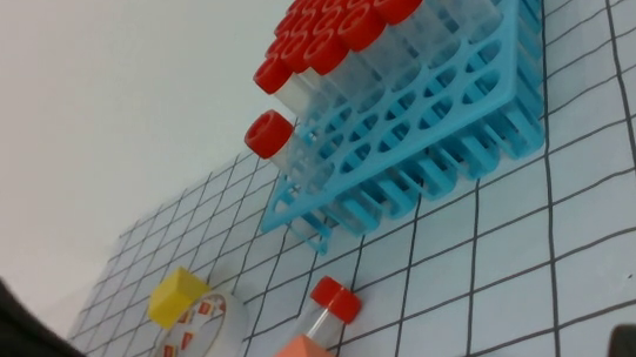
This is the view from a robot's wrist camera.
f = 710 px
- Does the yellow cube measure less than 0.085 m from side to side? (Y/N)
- Y
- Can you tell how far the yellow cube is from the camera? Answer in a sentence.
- I'd say 0.555 m.
